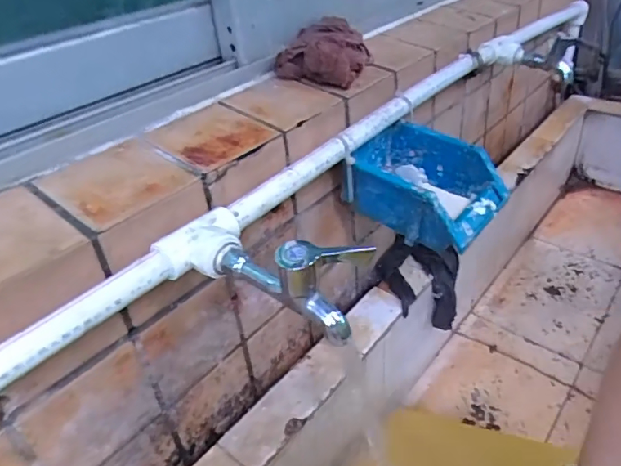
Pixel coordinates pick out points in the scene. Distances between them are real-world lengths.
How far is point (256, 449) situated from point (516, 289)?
2.063 ft

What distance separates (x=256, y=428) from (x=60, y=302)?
26.2 cm

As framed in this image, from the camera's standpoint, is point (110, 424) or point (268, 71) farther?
point (268, 71)

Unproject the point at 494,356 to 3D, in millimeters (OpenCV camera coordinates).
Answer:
(310, 206, 830)

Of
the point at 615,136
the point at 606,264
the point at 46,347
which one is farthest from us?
the point at 615,136

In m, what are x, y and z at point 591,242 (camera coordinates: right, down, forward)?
(0.611, 0.020, 1.055)

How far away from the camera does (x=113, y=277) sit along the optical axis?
0.388 metres

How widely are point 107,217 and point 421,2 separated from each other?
25.92 inches

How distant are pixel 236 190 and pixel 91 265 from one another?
147 mm

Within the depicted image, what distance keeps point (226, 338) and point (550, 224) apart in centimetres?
86.9

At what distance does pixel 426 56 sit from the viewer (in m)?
0.672

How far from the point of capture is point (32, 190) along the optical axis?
0.415 metres

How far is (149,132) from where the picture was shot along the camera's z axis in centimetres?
48.5

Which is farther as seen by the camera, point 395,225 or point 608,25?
point 608,25

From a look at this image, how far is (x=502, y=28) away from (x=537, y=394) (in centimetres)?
61.2

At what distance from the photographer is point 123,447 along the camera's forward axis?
46.9 centimetres

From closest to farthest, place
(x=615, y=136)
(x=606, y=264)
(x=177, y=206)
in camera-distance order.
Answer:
(x=177, y=206), (x=606, y=264), (x=615, y=136)

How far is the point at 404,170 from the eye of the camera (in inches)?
25.37

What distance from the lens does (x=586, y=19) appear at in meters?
1.070

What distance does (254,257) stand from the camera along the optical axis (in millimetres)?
531

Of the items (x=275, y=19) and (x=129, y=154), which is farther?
(x=275, y=19)

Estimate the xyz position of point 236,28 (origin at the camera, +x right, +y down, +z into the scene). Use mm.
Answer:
(-83, -231, 556)

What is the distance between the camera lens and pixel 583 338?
84.9cm
